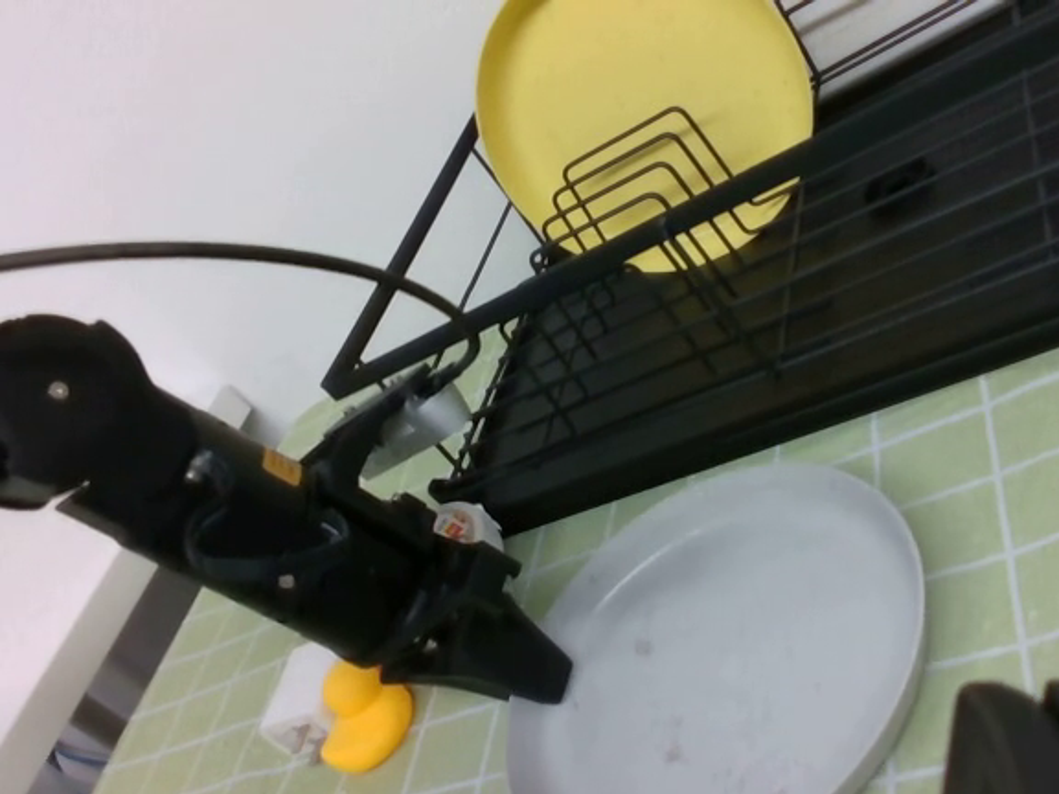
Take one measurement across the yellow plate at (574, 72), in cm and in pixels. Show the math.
Real size ≈ 18.6 cm
Edges: (480, 125), (811, 125)
Apparent size = 811 − 480 = 331 px
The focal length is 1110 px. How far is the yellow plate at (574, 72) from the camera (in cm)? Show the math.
Depth = focal length × real size / apparent size = 1110 × 18.6 / 331 = 62.4 cm
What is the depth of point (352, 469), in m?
0.454
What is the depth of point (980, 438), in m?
0.462
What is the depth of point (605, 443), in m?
0.592
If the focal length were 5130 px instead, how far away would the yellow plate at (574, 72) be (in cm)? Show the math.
Depth = focal length × real size / apparent size = 5130 × 18.6 / 331 = 288.3 cm
